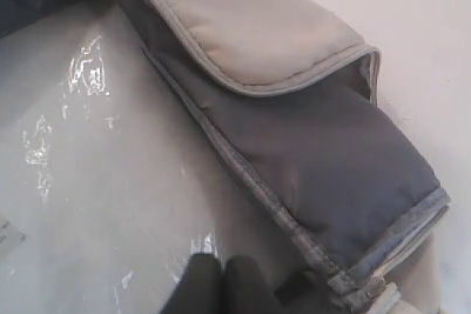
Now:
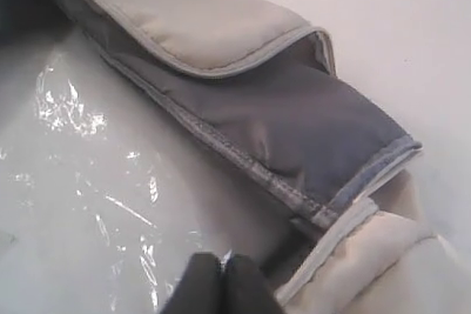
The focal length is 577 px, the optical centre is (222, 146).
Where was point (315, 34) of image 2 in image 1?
[368, 56]
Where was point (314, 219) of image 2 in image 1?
[330, 281]
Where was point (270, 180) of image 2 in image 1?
[294, 229]
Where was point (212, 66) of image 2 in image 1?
[254, 83]
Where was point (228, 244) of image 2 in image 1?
hidden
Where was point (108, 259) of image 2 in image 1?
[116, 276]
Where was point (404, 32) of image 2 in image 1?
[455, 48]
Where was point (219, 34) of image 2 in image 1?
[268, 48]
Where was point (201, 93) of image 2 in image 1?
[239, 114]
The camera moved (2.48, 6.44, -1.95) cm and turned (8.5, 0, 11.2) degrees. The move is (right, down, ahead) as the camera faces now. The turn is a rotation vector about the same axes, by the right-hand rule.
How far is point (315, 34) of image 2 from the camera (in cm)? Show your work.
In image 1: (368, 56)
Lens distortion: small
Without the rotation = (368, 56) rotated by (-8.5, 0, -11.2) degrees = (354, 116)
Disparity in y = 116 - 34 = 82 px
Pixels from centre = 116 - 146 = -30 px
Depth = (focal length * move down - pixels from centre * move ahead) / disparity = (577 * 6.44 - (-30) * (-1.95)) / 82 = (3715.88 - 58.5) / 82 = 3657.38 / 82 = 44.6 cm
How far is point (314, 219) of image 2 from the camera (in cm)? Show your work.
In image 1: (330, 281)
Lens distortion: small
Without the rotation = (330, 281) rotated by (-8.5, 0, -11.2) degrees = (369, 349)
Disparity in y = 349 - 219 = 130 px
Pixels from centre = 349 - 146 = 203 px
Depth = (focal length * move down - pixels from centre * move ahead) / disparity = (577 * 6.44 - 203 * (-1.95)) / 130 = (3715.88 - (-395.85)) / 130 = 4111.73 / 130 = 31.6 cm
